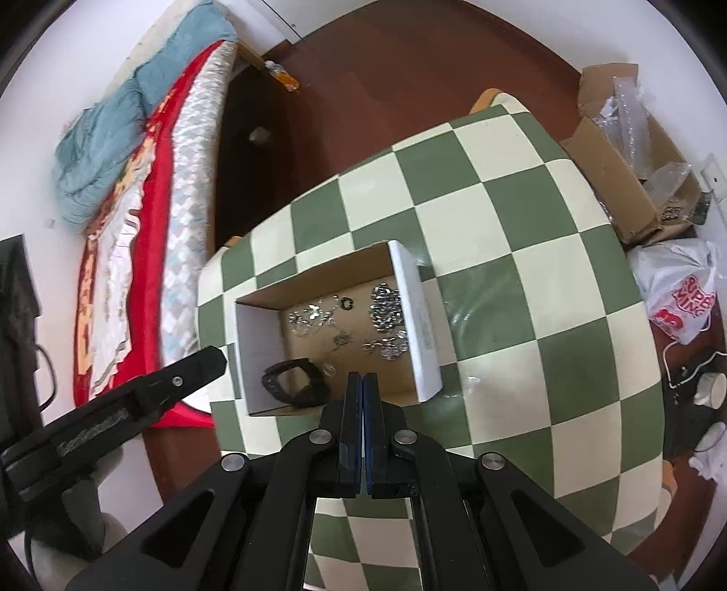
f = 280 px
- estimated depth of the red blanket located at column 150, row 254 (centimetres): 47.1
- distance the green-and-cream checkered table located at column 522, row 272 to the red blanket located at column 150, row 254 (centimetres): 65.4
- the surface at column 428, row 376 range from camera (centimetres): 19.6
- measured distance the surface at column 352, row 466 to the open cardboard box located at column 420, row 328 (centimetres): 14.8
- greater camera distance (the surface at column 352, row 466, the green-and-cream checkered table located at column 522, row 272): green-and-cream checkered table located at column 522, row 272
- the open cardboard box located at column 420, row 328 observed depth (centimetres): 20.3
